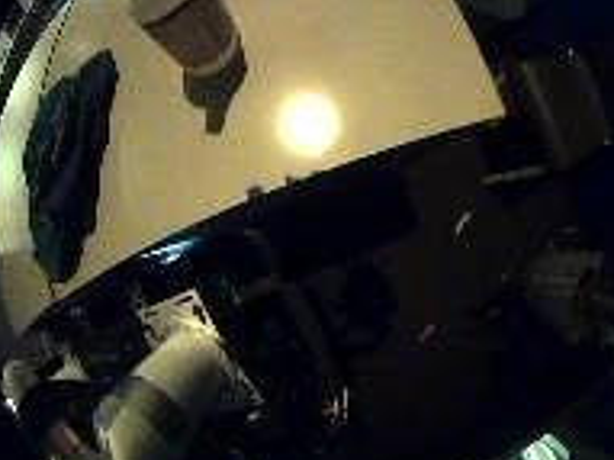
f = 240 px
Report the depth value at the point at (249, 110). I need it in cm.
Looks like 26.2 cm.
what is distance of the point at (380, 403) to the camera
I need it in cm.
It's about 104.5 cm away.
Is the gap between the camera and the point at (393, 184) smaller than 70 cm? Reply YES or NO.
NO
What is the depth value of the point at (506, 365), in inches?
36.7 in from the camera.
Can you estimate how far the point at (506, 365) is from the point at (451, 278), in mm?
704 mm
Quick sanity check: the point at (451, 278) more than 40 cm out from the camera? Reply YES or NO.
YES
